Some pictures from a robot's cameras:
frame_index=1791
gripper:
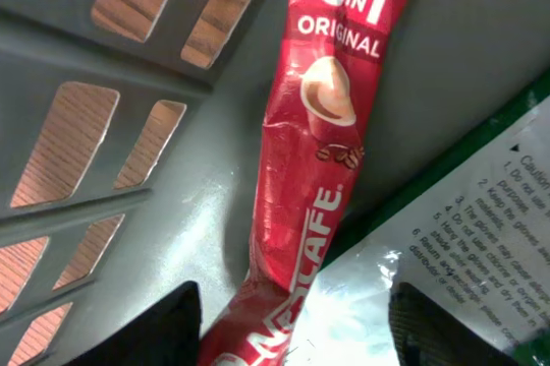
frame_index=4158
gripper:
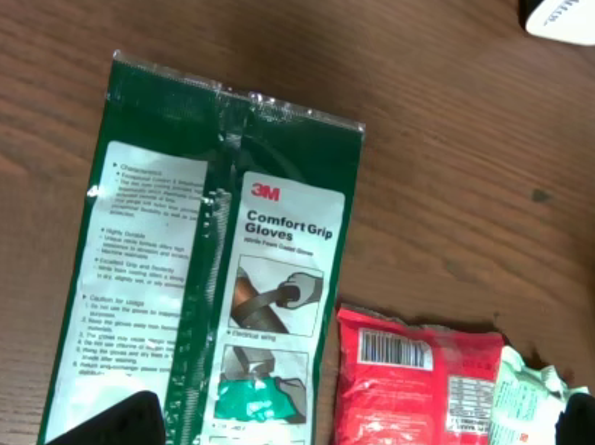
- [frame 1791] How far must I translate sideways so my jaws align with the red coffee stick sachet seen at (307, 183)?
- That's 0.4 centimeters right.
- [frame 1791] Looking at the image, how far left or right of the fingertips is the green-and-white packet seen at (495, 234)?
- Close to 5.5 centimeters right.
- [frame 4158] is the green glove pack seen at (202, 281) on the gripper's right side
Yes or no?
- no
